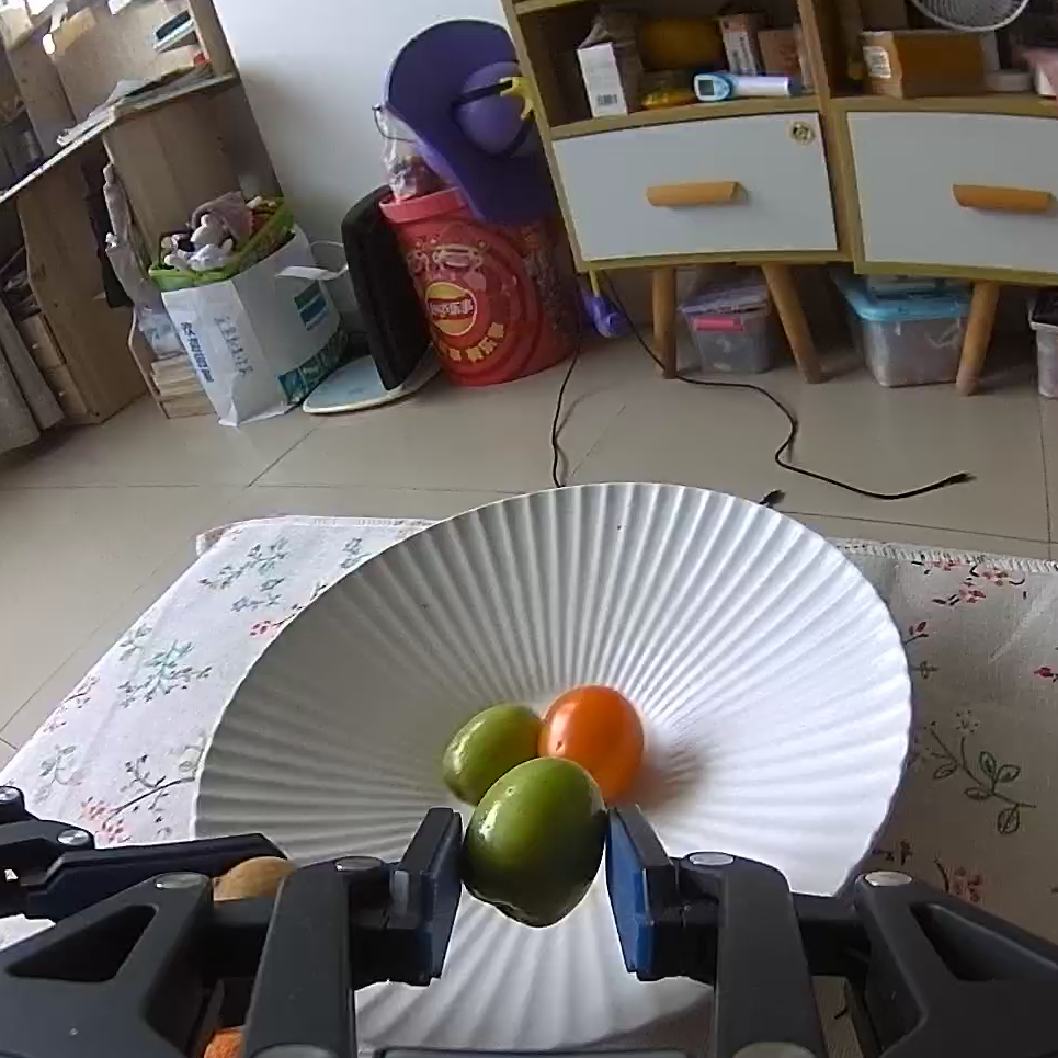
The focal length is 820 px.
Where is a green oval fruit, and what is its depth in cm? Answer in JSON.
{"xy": [535, 840], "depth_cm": 13.8}
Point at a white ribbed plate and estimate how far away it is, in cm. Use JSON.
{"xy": [754, 651], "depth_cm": 24.0}
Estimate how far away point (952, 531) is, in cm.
77.6
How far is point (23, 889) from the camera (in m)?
0.139
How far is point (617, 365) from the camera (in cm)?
122.9
